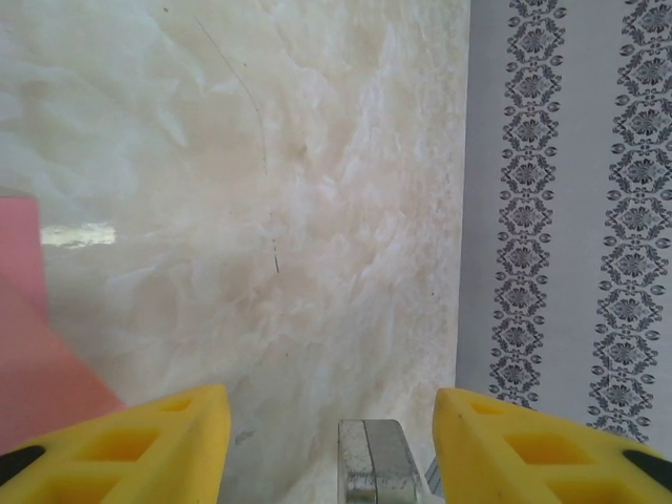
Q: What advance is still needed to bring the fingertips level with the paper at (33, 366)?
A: Roughly 0.025 meters.
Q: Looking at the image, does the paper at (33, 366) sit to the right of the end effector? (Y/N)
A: N
